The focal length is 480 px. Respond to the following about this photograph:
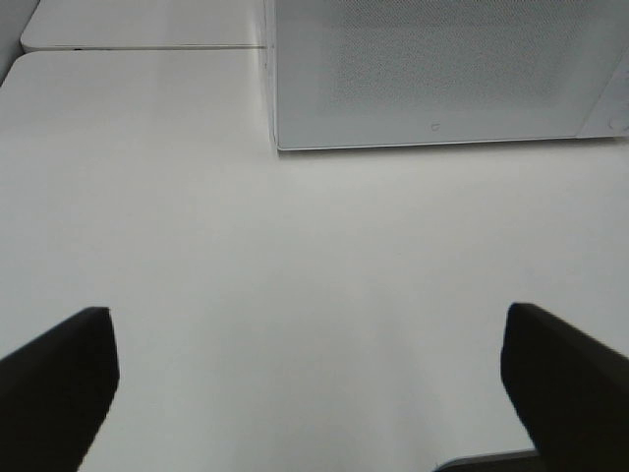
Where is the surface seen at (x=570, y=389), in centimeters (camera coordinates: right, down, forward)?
(5.0, 3.4, 9.5)

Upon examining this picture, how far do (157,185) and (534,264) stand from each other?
0.38 metres

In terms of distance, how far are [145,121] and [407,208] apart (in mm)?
323

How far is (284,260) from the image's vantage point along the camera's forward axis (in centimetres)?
44.6

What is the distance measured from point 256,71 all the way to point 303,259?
1.049ft

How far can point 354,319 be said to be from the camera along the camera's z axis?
0.41 meters

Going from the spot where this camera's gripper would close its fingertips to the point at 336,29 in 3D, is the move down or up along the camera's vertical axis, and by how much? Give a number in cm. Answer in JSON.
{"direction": "up", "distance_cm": 19.2}

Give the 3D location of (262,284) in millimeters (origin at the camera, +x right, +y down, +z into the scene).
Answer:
(-44, 62, 427)

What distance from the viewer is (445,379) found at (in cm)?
37.4

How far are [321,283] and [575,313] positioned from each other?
8.53 inches

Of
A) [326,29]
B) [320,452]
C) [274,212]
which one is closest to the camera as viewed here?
[320,452]

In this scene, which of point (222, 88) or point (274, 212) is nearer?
point (274, 212)

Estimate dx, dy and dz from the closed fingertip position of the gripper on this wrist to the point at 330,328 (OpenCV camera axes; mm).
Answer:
(15, 62, 279)

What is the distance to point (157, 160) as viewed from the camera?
0.53 meters

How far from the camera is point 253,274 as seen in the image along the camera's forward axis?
434 mm

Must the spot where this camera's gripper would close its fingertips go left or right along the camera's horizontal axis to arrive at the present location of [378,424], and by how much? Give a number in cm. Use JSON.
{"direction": "right", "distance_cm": 4.8}

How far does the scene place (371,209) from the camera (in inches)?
19.27

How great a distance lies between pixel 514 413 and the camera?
1.174 feet

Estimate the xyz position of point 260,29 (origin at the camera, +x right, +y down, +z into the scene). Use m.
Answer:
(-0.077, -0.276, 0.729)

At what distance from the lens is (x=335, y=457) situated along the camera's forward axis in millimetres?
335

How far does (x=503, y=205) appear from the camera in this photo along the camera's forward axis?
49.8 centimetres

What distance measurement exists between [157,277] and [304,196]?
0.16 m

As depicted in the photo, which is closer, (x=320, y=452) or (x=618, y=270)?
(x=320, y=452)

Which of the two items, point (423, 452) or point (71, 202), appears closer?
point (423, 452)

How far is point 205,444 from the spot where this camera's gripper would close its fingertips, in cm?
26.1

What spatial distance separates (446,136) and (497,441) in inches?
12.08

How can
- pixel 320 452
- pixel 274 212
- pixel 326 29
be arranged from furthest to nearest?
pixel 274 212
pixel 326 29
pixel 320 452
